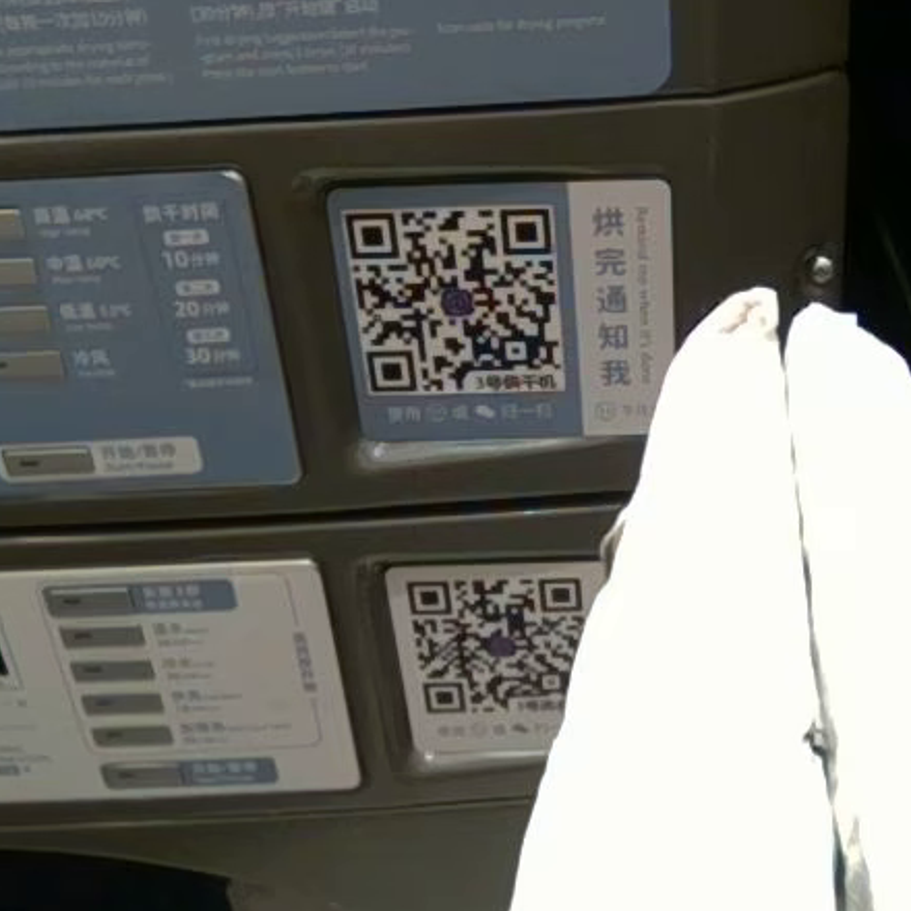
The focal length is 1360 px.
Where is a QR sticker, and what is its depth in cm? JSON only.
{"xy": [460, 299], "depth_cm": 41.3}
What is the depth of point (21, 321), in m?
0.405
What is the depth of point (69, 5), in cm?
35.9
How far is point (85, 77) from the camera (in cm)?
36.9
